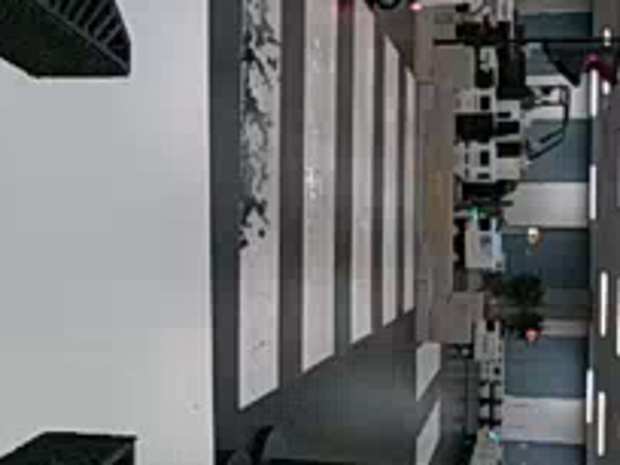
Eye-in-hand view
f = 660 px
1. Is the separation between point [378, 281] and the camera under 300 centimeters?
Nope.
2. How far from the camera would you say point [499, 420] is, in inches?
474.4 inches.
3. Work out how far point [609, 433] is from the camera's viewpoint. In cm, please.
1044.1 centimeters.
